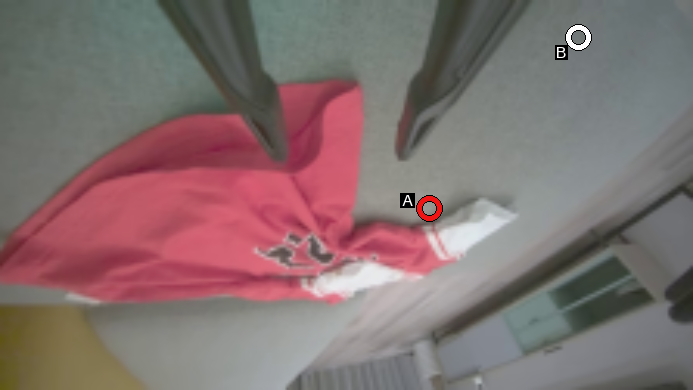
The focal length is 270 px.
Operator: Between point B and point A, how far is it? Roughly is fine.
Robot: 0.20 m
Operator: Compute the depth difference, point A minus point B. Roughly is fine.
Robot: 0.09 m
